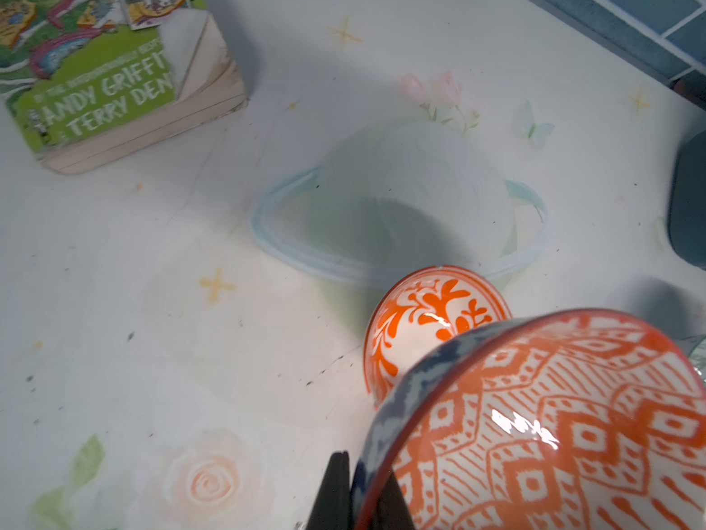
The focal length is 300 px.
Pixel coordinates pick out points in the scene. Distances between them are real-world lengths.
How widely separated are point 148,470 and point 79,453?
4.3 cm

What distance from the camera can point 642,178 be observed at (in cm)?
33.8

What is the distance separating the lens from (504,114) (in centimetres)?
29.9

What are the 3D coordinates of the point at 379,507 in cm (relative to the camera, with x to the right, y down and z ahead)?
(0.6, 5.2, 6.7)

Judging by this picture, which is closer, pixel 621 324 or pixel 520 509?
pixel 621 324

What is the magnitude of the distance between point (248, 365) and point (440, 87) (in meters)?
0.279

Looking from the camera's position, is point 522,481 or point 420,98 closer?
point 522,481

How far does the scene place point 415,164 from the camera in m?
0.271

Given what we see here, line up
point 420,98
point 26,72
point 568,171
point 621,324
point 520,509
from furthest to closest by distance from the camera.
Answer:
point 568,171 → point 420,98 → point 26,72 → point 520,509 → point 621,324

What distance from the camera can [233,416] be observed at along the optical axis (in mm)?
219

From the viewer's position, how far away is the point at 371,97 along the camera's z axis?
0.877 feet

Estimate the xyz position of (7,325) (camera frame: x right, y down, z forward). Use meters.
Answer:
(-0.217, 0.035, 0.193)

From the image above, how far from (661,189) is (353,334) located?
391 mm

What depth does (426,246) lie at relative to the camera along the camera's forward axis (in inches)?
10.53

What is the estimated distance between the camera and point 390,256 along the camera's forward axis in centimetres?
25.8

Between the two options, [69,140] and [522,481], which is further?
[69,140]

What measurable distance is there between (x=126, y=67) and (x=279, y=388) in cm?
21.9

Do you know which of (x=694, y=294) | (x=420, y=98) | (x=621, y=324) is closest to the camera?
(x=621, y=324)

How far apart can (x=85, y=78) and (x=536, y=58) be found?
37.9 centimetres

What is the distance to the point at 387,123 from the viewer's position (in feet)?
0.881

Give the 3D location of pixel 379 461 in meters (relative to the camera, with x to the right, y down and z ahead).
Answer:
(0.006, 0.041, 0.066)

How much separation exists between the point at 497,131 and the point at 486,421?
0.265m

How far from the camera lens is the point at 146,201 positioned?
21.9cm
